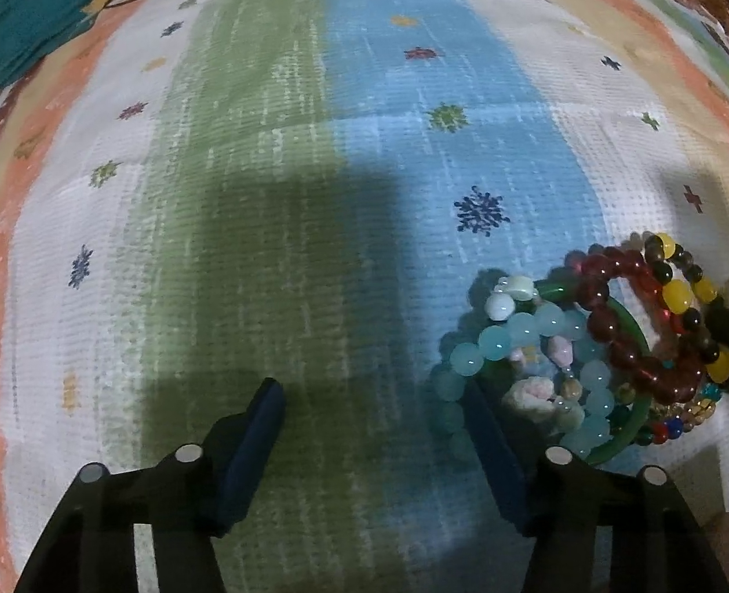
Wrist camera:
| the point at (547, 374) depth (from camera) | 4.4 inches |
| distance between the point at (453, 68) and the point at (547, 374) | 6.7 inches |
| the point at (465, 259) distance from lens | 5.3 inches |
